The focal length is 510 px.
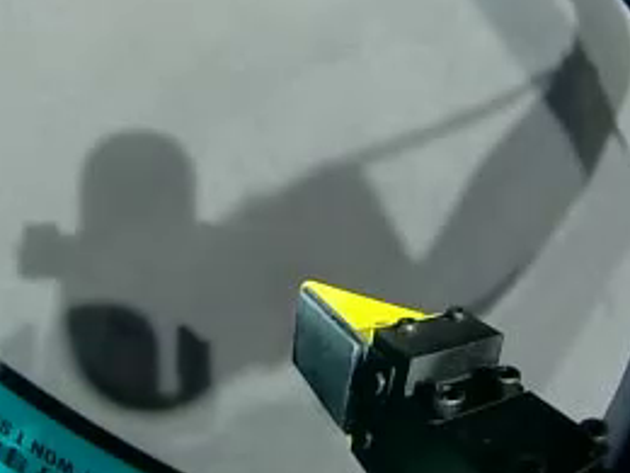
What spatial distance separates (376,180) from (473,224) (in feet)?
0.318

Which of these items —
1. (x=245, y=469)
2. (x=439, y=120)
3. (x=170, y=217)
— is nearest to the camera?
(x=170, y=217)

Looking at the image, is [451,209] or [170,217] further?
[451,209]

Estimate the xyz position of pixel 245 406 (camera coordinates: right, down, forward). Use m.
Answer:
(-0.038, 0.114, 0.330)

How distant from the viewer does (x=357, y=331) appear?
10.0 centimetres

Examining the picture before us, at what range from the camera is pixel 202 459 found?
0.320 metres

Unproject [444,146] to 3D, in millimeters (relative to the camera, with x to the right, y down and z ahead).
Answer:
(102, -62, 385)

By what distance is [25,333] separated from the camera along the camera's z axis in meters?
0.274

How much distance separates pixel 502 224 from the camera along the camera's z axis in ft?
1.345

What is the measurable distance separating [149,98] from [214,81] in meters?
0.044

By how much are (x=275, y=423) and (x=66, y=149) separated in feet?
0.749

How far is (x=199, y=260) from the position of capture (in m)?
0.314

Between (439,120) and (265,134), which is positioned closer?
(265,134)

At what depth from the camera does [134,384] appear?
0.987 ft

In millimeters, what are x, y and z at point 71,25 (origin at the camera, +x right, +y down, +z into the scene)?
(-151, -132, 277)

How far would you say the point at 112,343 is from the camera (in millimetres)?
295

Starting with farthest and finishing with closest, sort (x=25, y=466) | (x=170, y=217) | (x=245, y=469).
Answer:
(x=245, y=469), (x=170, y=217), (x=25, y=466)

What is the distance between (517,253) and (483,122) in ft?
0.368

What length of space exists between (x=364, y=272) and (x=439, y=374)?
27.2cm

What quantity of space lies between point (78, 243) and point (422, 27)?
0.298 m

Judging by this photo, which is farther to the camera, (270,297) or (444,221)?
(444,221)

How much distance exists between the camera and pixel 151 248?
0.302m

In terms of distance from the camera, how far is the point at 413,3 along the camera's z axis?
14.77 inches
